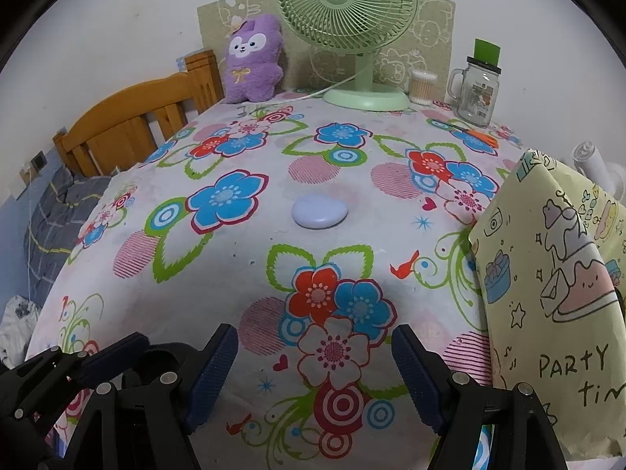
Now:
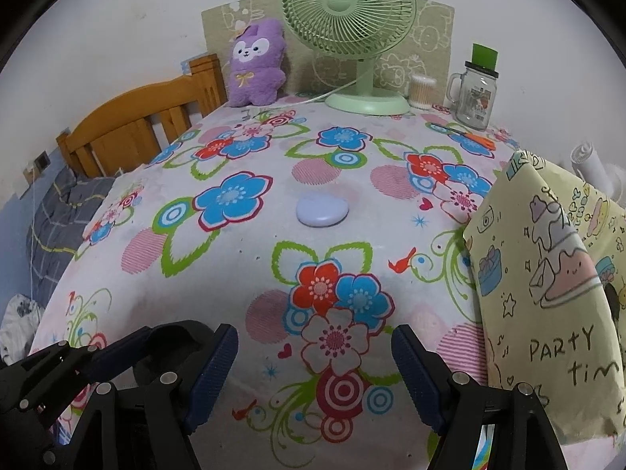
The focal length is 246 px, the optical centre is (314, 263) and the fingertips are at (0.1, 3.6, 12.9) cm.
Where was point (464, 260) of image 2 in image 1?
[469, 264]
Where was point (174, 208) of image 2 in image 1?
[167, 209]
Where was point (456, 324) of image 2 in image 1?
[461, 332]
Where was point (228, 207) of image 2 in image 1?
[222, 208]
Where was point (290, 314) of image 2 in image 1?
[286, 324]
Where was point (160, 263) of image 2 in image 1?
[152, 267]
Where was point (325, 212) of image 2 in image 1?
[323, 213]
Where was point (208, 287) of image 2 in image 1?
[200, 294]
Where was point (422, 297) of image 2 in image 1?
[426, 304]
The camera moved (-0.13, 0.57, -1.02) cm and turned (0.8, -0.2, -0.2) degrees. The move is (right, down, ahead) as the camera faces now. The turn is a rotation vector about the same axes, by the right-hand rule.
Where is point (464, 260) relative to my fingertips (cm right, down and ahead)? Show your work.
Match in image 1: (469, 264)
Lens distortion: too large to triangulate
Depth by eye: about 17.1 cm
Right of the camera: about 12.1 cm
Down from the camera: about -0.2 cm
Offset = (right, down, depth) - fingertips = (12.1, -0.2, 17.1) - (0.1, 3.6, 12.9) = (12.0, -3.8, 4.2) cm
Between the fingers? no
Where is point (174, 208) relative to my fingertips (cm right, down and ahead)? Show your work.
Match in image 1: (167, 209)
Lens distortion: too large to triangulate
Depth by eye: about 23.2 cm
Right of the camera: about -15.2 cm
Down from the camera: about -5.9 cm
Offset = (right, down, depth) - fingertips = (-15.2, -5.9, 23.2) - (0.1, 3.6, 12.9) = (-15.3, -9.5, 10.3) cm
Between the fingers? no
